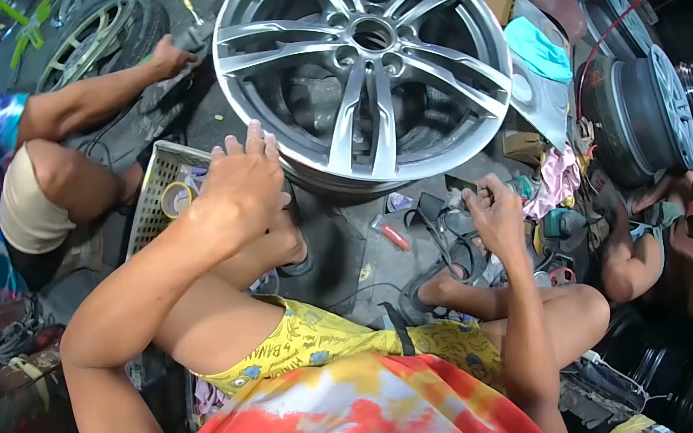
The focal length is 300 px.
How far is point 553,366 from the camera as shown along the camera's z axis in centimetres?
29.4

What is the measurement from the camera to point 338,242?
0.74m

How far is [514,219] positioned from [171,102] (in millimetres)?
885

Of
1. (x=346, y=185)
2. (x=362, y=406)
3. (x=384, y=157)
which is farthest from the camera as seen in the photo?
(x=346, y=185)

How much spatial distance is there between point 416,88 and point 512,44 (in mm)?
319

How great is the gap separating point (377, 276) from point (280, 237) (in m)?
0.30

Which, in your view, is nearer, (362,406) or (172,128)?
(362,406)

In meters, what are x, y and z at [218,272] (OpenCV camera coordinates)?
(-0.171, 0.075, 0.364)

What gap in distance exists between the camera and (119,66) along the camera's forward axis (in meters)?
0.52

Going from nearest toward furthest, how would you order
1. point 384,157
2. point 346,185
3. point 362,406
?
point 362,406 → point 384,157 → point 346,185

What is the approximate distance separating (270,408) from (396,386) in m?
0.13

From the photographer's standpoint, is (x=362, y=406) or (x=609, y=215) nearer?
(x=362, y=406)

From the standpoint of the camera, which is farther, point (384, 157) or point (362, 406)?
point (384, 157)

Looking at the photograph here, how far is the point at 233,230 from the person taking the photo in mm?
219

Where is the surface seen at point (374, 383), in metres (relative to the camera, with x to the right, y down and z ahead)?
(0.031, 0.176, 0.275)

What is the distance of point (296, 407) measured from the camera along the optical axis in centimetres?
24.0

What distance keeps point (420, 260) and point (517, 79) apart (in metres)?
0.55

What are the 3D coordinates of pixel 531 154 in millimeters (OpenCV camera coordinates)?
(525, -177, 704)

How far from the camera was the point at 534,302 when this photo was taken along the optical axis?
336 millimetres

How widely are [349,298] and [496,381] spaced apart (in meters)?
0.45

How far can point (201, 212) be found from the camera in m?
0.21

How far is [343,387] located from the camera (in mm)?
270

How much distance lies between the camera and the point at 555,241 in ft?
2.62
